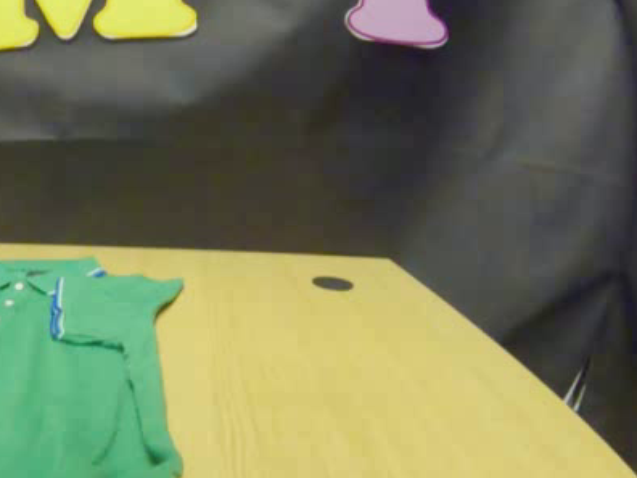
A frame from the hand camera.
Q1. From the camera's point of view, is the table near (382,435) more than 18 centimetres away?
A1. yes

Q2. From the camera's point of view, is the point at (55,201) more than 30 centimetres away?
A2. yes

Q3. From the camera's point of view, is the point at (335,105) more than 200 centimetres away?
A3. no

